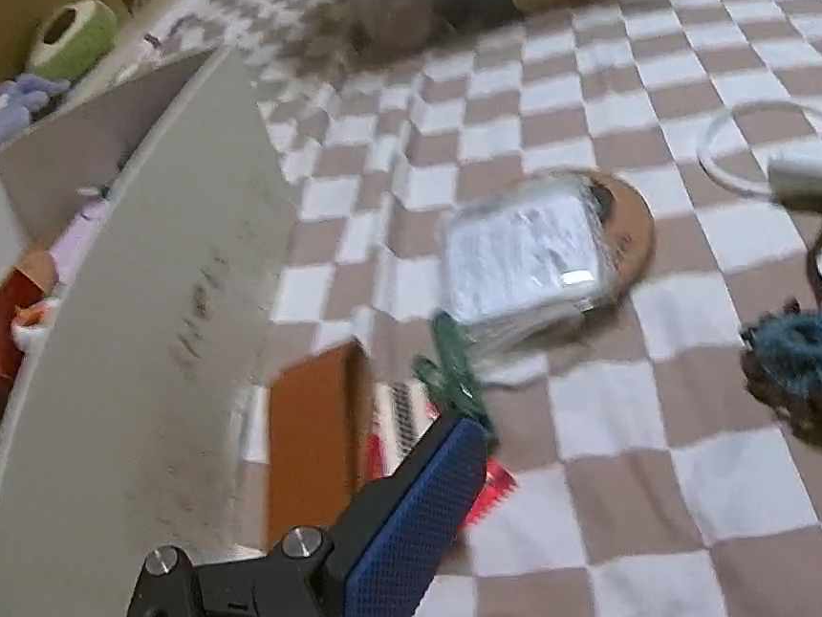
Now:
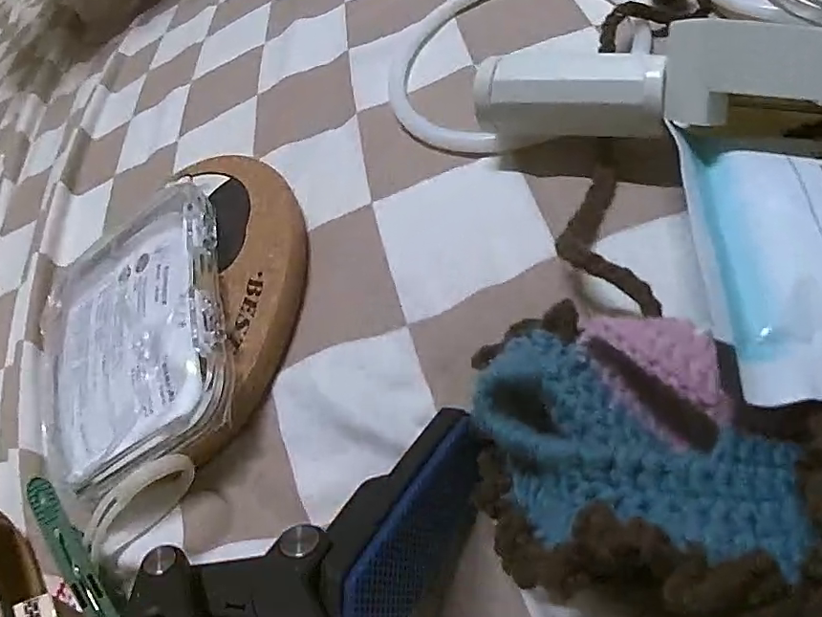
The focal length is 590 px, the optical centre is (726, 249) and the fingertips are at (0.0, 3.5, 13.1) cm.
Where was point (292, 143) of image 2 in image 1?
[628, 170]
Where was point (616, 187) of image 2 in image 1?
out of view
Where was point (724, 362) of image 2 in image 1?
out of view
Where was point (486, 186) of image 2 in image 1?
[765, 212]
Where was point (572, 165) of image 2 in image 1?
[812, 207]
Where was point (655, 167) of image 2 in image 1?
out of view
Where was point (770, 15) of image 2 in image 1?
out of view
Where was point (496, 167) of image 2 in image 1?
[769, 203]
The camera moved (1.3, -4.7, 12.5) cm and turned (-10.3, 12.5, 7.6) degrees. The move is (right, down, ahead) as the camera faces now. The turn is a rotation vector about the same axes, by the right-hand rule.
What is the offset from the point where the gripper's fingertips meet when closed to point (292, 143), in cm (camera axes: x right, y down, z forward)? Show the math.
Same point in image 1: (628, 170)
Lens distortion: too large to triangulate
Depth by eye ≈ 14.3 cm
Right of the camera ≈ -13.4 cm
Down from the camera ≈ -3.3 cm
From the fingertips = (right, down, depth) - fingertips = (-13.4, -3.3, 14.3) - (0.0, 3.5, 13.1) = (-13.4, -6.8, 1.2) cm
Would closing now pinch that exact spot? no
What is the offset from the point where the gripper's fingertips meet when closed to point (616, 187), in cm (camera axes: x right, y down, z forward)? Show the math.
Same point in image 1: out of view, so can't triangulate
Depth by eye ≈ 13.9 cm
Right of the camera = (x - centre x) · depth / focal length = (616 - 726) · 13.9 / 590 = -2.6 cm
Down from the camera = (y - centre y) · depth / focal length = (187 - 249) · 13.9 / 590 = -1.5 cm
From the fingertips = (right, down, depth) - fingertips = (-2.6, -1.5, 13.9) - (0.0, 3.5, 13.1) = (-2.6, -5.0, 0.8) cm
Would closing now pinch that exact spot? no
